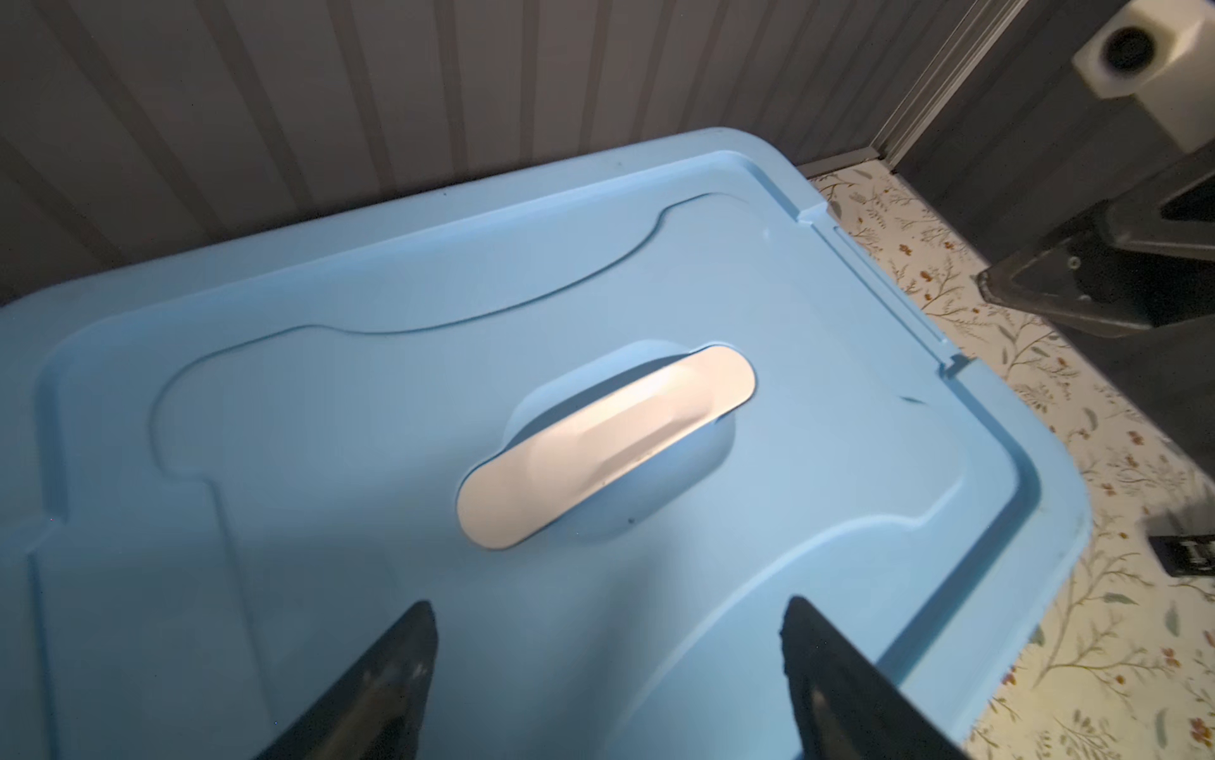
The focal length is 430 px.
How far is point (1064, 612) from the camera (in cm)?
34.3
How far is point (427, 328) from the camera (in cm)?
14.8
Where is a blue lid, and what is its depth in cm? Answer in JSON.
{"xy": [259, 399], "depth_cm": 12.5}
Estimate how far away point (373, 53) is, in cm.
25.5
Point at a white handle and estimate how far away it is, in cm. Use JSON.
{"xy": [529, 484], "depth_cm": 12.8}
